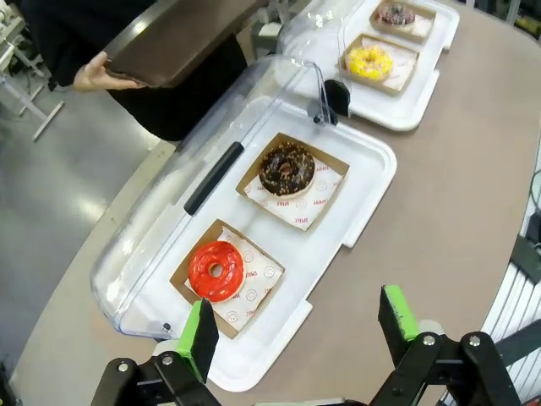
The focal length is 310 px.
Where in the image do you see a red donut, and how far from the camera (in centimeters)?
(215,271), 43.8 centimeters

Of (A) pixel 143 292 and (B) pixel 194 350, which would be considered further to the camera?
(A) pixel 143 292

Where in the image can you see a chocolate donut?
(287, 168)

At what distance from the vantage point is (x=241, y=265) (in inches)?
17.07

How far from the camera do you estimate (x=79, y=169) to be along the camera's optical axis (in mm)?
1680

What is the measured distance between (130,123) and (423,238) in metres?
1.838

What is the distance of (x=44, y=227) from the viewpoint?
1531 millimetres

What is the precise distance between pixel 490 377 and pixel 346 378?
0.371 metres

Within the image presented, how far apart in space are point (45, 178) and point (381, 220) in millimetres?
2061

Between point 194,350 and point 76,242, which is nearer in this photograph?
point 194,350

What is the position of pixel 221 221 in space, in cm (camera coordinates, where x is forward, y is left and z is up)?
(47.4, 6.7, -1.8)

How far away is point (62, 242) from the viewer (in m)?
1.482

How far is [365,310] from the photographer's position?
1.380 ft

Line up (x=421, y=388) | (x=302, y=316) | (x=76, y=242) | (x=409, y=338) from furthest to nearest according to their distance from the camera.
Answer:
(x=76, y=242)
(x=302, y=316)
(x=409, y=338)
(x=421, y=388)

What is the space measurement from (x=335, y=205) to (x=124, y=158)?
1.550m

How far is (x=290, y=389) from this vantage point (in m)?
0.381

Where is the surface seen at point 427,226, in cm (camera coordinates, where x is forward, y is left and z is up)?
(46.4, -27.4, -2.8)

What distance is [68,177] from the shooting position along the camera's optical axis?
1662mm

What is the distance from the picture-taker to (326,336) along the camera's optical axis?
410 millimetres
